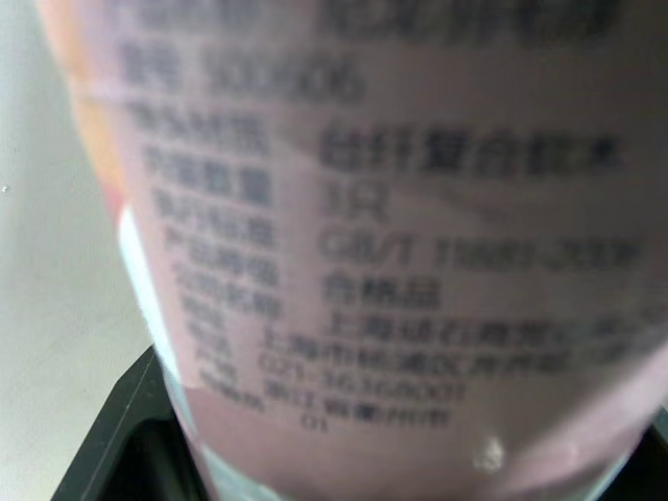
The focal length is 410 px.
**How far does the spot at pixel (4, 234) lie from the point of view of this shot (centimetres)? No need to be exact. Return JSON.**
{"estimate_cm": 11}

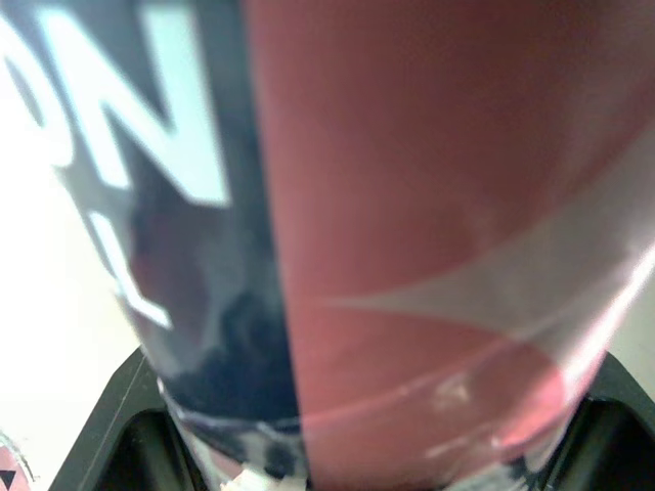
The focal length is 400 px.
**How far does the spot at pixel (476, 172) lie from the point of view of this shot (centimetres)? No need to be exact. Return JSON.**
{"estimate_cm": 4}

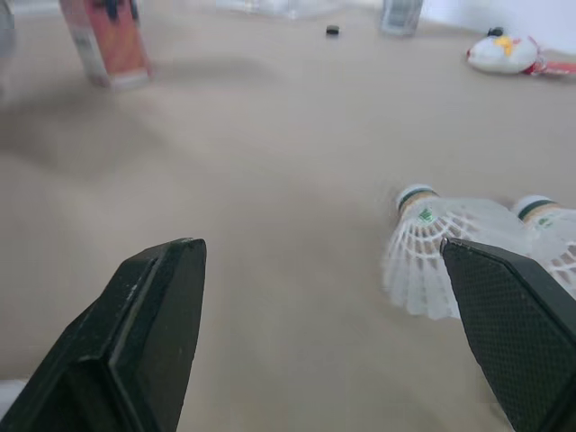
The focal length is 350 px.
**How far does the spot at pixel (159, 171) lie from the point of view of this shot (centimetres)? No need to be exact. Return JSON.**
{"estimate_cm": 23}

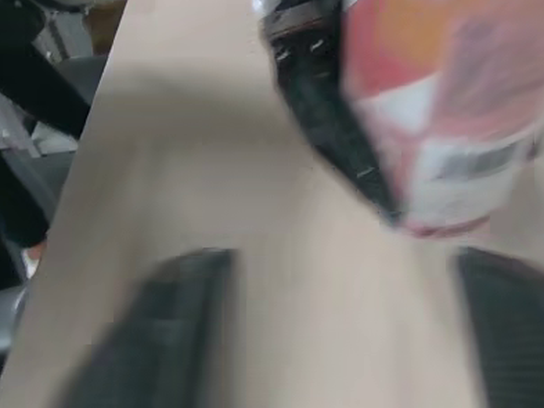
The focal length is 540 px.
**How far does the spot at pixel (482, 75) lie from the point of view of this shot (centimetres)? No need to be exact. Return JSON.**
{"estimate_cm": 13}

